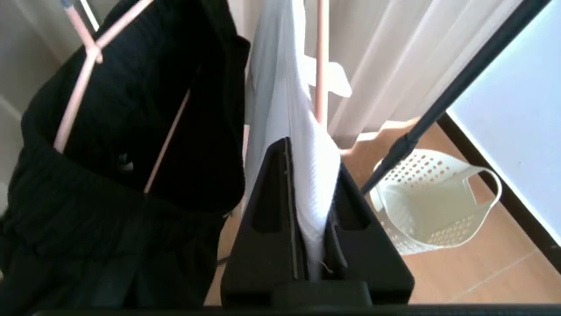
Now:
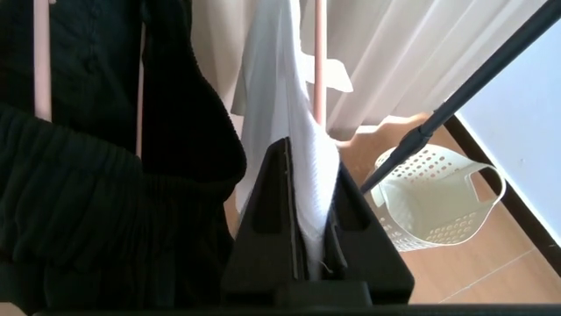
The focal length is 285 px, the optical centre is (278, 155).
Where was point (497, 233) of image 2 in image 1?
[498, 235]
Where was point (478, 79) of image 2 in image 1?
[452, 92]
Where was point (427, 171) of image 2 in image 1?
[426, 176]
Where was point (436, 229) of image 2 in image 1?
[436, 232]
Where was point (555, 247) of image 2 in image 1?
[557, 249]
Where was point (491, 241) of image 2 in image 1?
[492, 244]
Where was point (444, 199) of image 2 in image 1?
[444, 202]
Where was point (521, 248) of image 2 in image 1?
[523, 250]
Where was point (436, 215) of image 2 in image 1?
[436, 218]
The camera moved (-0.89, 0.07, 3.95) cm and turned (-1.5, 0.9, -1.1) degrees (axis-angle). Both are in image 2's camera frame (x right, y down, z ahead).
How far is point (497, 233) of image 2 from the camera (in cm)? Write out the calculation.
Same point in image 1: (498, 235)
Lens distortion: small
Without the rotation = (498, 235) rotated by (1.5, -0.9, 1.1) degrees = (488, 230)
Shift in x = 488 - 497 = -9 px, too small to triangulate
Estimated depth ≈ 119.0 cm
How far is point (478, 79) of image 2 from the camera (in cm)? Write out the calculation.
Same point in image 1: (452, 92)
Lens distortion: small
Without the rotation = (452, 92) rotated by (1.5, -0.9, 1.1) degrees = (448, 88)
Shift in x = 448 - 478 = -30 px
Pixels from centre = 448 - 278 = 170 px
Depth = (focal length · move right - pixels from centre · move ahead) / shift = (285 · (-0.89) - 170 · 3.95) / (-30) = (-253.65 - 671.5) / (-30) = -925.15 / (-30) = 30.8 cm
